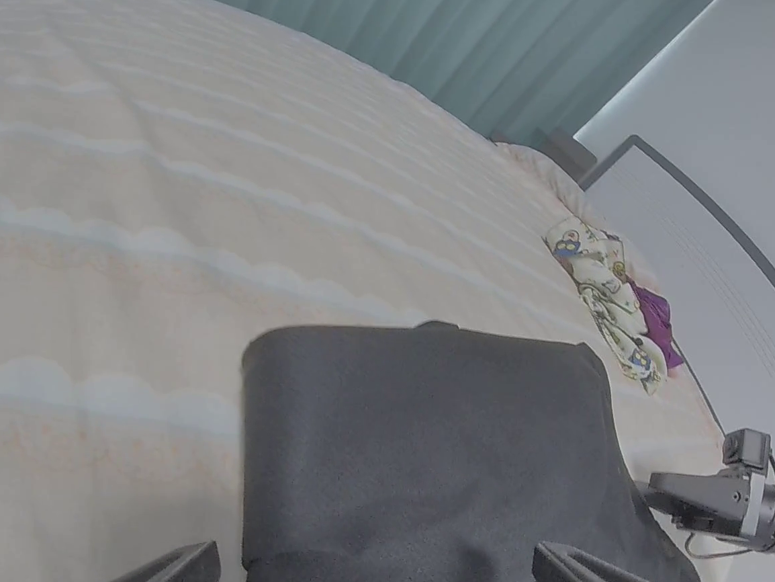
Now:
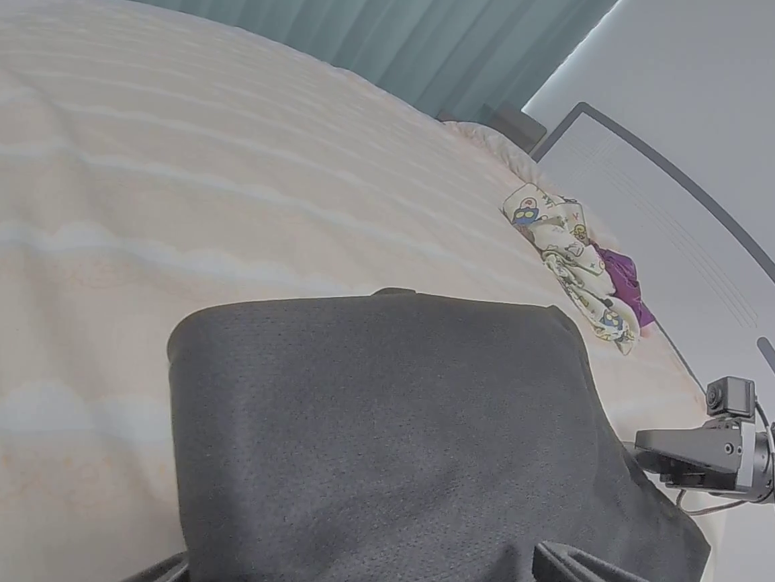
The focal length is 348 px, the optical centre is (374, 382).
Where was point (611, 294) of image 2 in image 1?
[642, 333]
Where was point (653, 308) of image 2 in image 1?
[683, 350]
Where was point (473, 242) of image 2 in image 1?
[513, 272]
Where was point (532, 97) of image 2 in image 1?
[585, 125]
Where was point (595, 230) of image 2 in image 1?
[634, 266]
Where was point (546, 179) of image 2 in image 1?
[592, 210]
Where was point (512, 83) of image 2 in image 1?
[567, 109]
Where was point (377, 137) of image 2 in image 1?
[431, 158]
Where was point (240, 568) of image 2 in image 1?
[293, 547]
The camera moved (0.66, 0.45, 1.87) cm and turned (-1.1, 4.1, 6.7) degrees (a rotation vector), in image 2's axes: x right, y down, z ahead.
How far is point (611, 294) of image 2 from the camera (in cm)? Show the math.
In image 1: (642, 333)
Lens distortion: too large to triangulate
Depth by eye ≈ 47.5 cm
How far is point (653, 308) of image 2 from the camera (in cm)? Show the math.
In image 1: (683, 350)
Lens distortion: too large to triangulate
Depth by eye ≈ 97.5 cm
